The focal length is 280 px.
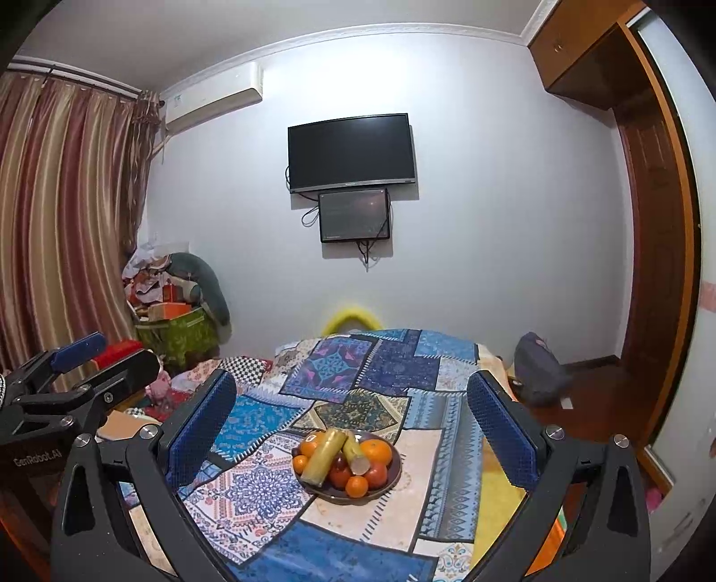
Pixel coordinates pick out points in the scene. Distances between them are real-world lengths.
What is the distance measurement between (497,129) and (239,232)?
180.1cm

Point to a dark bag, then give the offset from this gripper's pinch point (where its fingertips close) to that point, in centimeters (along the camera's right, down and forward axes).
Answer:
(539, 369), offset (112.2, 38.9, 118.4)

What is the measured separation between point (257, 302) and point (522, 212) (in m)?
1.800

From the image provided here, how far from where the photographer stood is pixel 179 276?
1.619m

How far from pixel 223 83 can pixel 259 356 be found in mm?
2003

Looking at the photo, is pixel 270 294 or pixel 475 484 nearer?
pixel 475 484

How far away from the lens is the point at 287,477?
39.7cm

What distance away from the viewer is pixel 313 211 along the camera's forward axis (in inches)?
62.98

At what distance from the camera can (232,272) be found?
175.9 cm

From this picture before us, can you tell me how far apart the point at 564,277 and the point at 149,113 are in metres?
3.355

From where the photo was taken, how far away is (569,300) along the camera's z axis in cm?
143.9

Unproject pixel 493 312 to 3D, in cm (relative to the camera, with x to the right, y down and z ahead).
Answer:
(89.4, 9.6, 154.8)

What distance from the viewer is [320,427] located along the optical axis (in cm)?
55.1

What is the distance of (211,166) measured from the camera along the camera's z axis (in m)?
1.642

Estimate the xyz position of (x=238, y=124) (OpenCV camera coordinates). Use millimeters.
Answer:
(-778, -1211, 1551)

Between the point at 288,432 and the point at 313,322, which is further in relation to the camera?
the point at 313,322

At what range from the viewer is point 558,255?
139.9 cm

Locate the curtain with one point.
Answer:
(57, 224)

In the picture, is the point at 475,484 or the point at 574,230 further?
the point at 574,230

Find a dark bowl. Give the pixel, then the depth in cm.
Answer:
(394, 474), 39.9 cm
